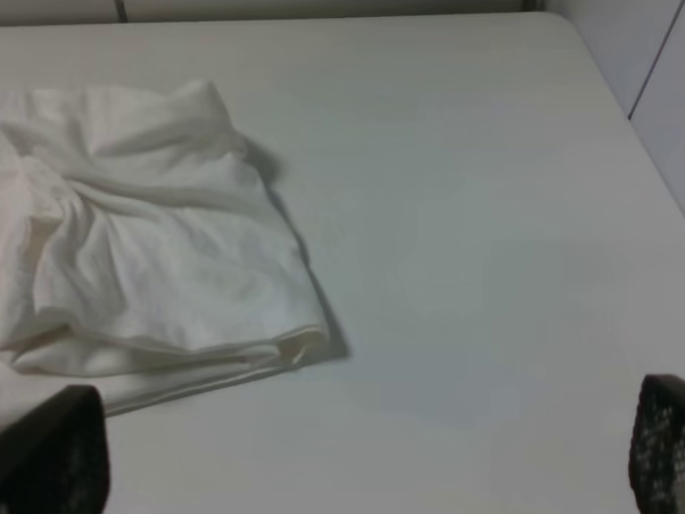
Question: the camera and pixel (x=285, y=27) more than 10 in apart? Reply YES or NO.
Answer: YES.

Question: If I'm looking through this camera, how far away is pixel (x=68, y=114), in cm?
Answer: Approx. 47 cm.

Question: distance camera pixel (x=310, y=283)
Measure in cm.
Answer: Approx. 45 cm.

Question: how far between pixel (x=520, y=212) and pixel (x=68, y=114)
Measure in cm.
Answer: Approx. 33 cm.

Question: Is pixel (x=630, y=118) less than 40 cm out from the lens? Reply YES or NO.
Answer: NO.

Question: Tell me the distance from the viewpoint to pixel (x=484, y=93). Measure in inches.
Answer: Approx. 24 in.

